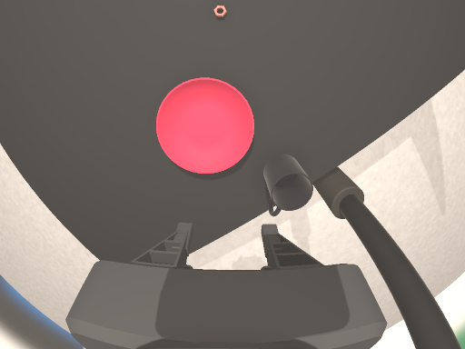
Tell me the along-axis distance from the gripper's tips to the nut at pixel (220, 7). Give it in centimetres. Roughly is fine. About 31cm.
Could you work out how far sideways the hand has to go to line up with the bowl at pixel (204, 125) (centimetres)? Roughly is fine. Left 5cm.
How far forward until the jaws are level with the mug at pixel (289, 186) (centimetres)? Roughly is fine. About 30cm.
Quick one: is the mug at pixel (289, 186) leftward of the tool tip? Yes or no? No.
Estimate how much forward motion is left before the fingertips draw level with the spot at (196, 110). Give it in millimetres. About 305mm.
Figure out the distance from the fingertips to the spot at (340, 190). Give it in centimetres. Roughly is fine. About 41cm.
